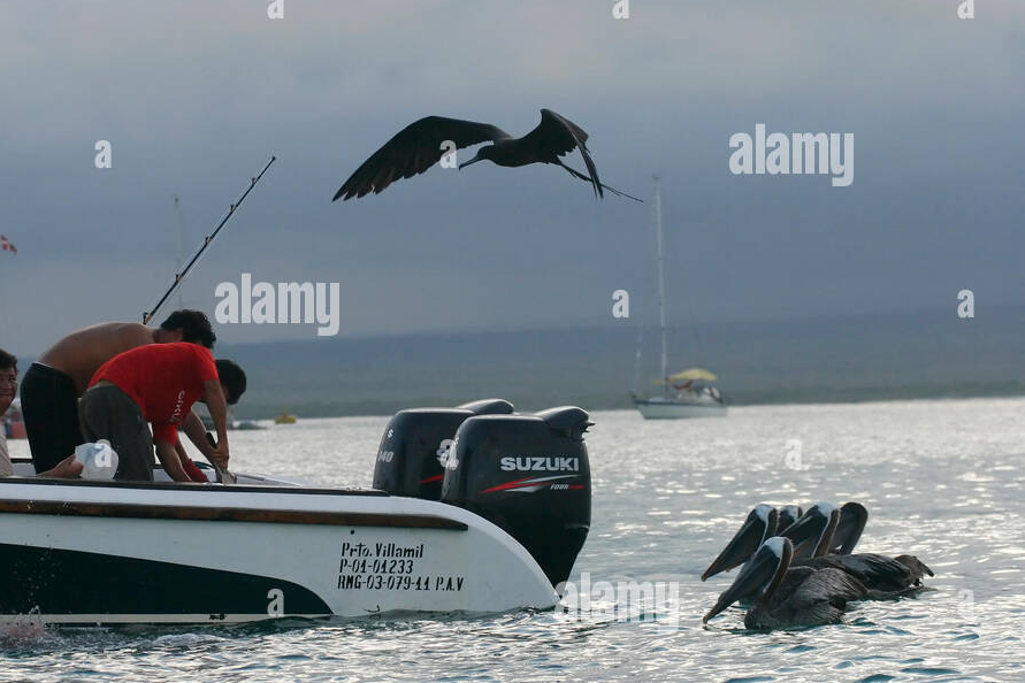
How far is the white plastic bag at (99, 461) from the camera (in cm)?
1742.2
